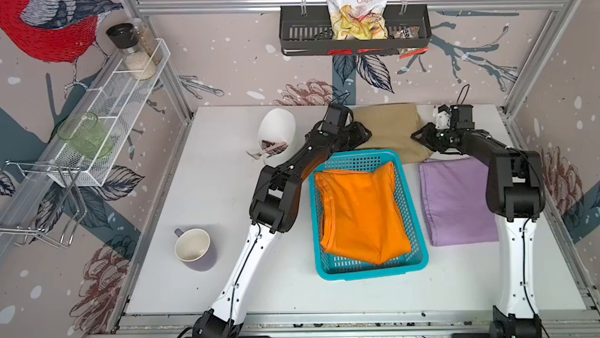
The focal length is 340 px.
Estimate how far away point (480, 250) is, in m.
0.90
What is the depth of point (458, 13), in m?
1.02
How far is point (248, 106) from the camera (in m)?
1.25
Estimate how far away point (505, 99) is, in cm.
125.0
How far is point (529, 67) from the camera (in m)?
1.11
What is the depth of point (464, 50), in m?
1.12
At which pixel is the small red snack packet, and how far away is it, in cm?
(420, 50), 92.1 cm
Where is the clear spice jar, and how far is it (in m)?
(148, 41), 0.871 m
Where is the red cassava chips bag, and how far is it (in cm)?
(357, 4), 85.4 cm
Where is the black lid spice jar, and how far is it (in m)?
(139, 66), 0.844 m
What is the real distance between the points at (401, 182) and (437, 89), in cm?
46.7
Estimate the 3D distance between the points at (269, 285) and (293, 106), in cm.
64.1
